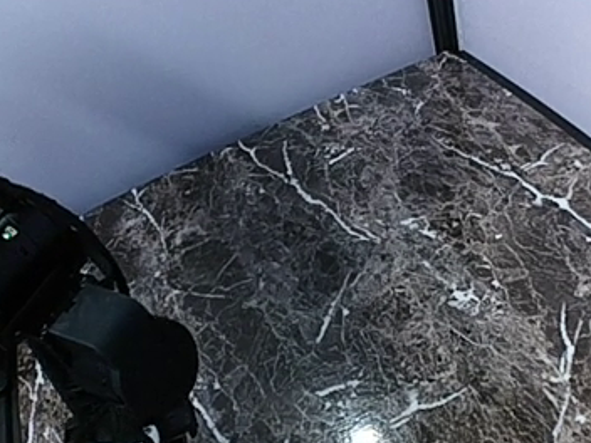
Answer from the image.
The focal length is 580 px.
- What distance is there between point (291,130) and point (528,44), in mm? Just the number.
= 340
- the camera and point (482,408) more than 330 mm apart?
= Yes.
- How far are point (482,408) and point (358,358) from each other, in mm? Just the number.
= 121
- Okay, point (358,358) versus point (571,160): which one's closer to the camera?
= point (358,358)
